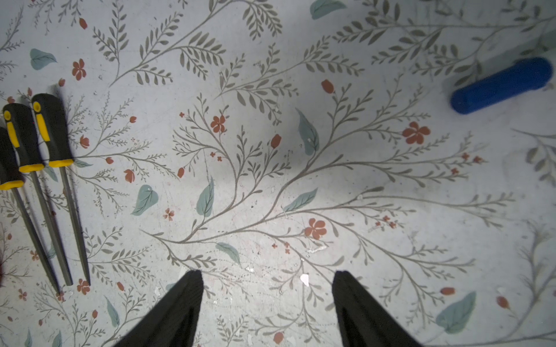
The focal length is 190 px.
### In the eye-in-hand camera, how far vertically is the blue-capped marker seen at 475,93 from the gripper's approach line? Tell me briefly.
Target offset 7.5 centimeters up.

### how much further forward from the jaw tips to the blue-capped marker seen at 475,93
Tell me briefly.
Roughly 5.7 centimeters ahead of the tips.

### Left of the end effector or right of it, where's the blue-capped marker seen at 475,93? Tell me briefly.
Right, judging by the image.

